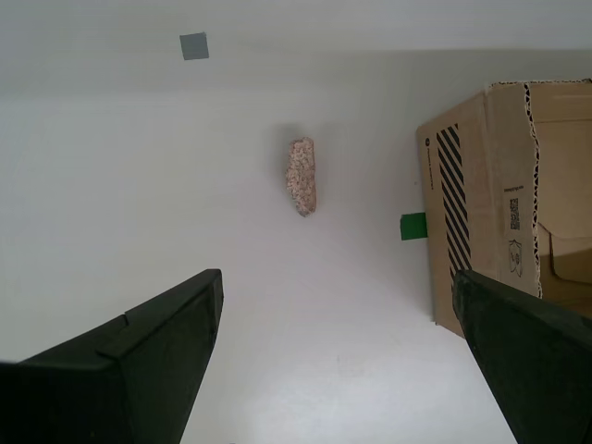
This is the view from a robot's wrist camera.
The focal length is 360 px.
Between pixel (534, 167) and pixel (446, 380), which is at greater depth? Farther: pixel (446, 380)
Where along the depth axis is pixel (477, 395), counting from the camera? It's 37.6 cm away.
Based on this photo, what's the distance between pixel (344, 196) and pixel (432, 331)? 16.4 cm or so.
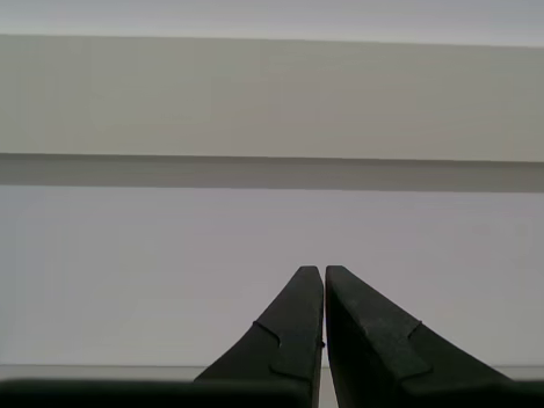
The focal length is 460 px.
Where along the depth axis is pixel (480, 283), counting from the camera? It's 56.9 cm away.
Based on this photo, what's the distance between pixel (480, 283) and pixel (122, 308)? 45.1 cm or so.
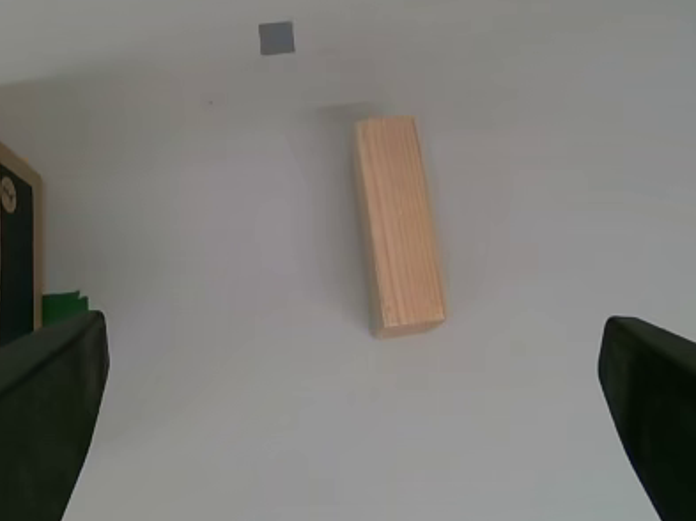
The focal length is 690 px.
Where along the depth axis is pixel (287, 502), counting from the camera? It's 42.0 cm away.
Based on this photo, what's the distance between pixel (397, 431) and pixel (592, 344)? 13.5 cm or so.
